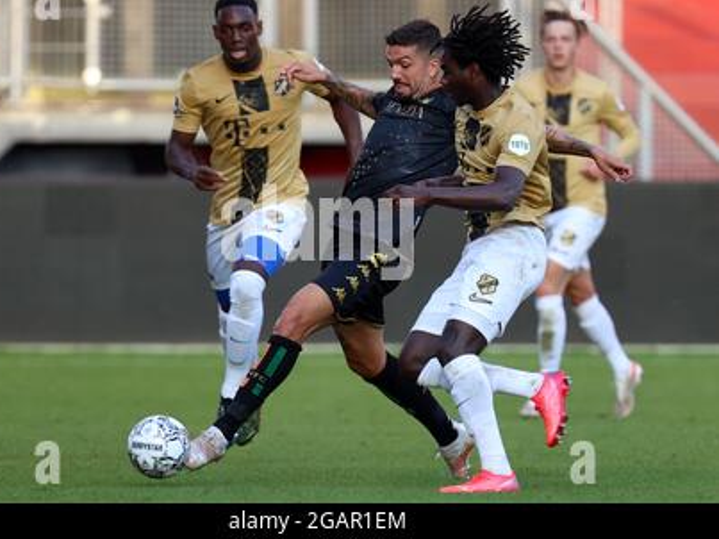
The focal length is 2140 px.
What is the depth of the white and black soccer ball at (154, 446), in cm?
976.6
